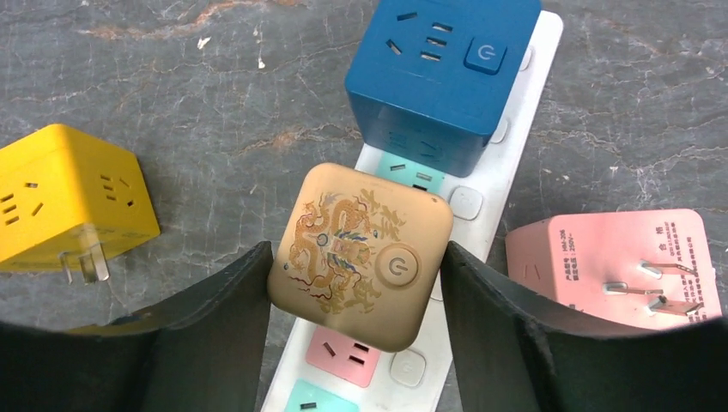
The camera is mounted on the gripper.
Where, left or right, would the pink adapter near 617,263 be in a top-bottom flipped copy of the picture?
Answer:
right
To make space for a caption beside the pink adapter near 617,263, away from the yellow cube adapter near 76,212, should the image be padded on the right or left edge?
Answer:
right
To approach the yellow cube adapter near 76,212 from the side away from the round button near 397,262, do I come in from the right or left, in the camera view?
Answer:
left
